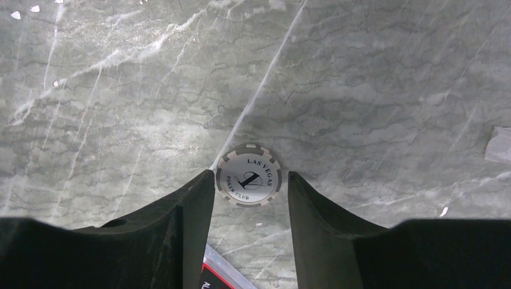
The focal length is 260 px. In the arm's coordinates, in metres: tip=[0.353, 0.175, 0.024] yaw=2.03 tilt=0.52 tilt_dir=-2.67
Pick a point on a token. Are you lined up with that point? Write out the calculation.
Token: pixel (249, 173)
Spot straight below the gripper: (250, 175)
Offset right in the picture ≈ -0.001 m
Offset up in the picture ≈ 0.000 m
Picture right, in the arm's axes = (cos(yaw), sin(yaw)) = (cos(2.03), sin(2.03)) = (-0.443, 0.896)
Picture up, in the arm's axes = (-sin(yaw), cos(yaw)) = (-0.896, -0.443)
Move = offset right × picture right + offset up × picture up = -0.001 × (-0.443, 0.896) + 0.000 × (-0.896, -0.443) = (0.000, -0.001) m
Goal = tip + move = (0.353, 0.175) + (0.000, -0.001) = (0.353, 0.174) m
Distance to move = √(0.000² + (-0.001)²) = 0.001 m
Lined up (within 0.02 m)? 0.001 < 0.02, so yes
